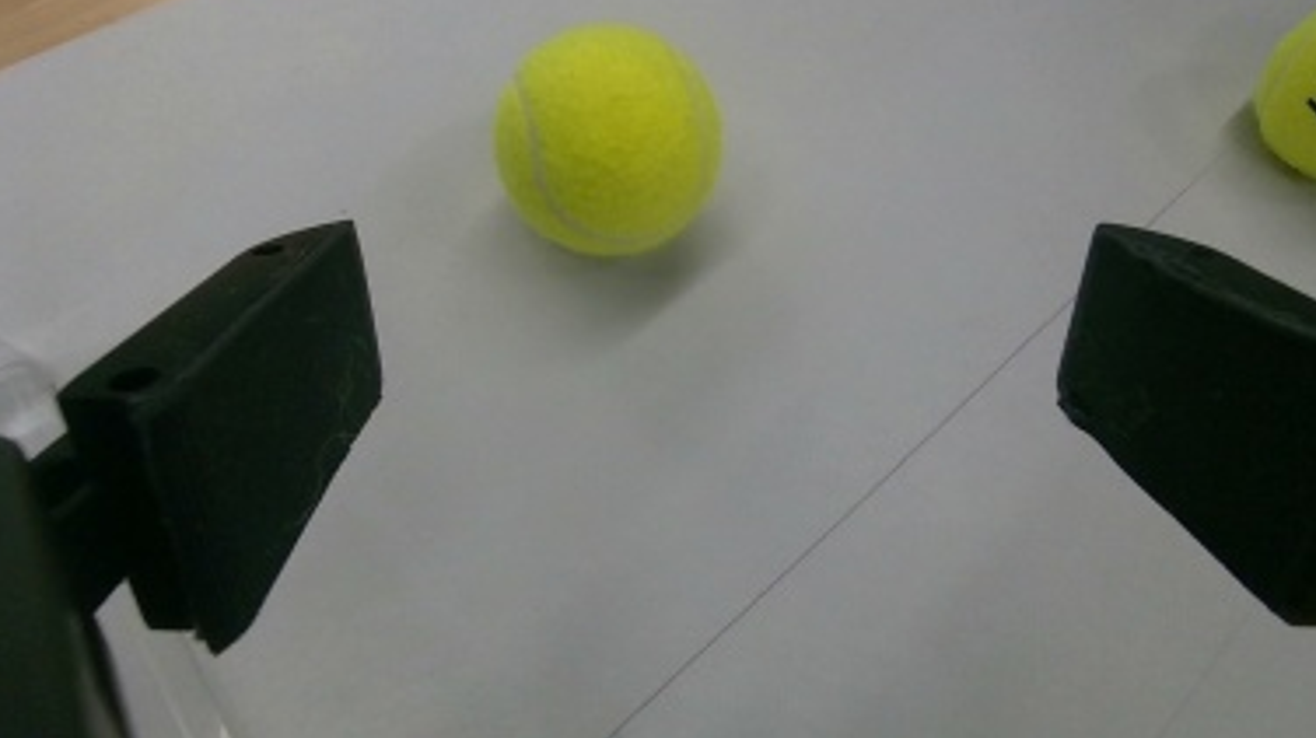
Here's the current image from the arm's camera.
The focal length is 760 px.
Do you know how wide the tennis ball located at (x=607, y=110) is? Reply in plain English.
A grasp on the tennis ball located at (x=607, y=110) requires a jaw opening of about 2.4 inches.

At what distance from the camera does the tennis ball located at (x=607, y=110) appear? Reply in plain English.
The camera is separated from the tennis ball located at (x=607, y=110) by 7.7 inches.

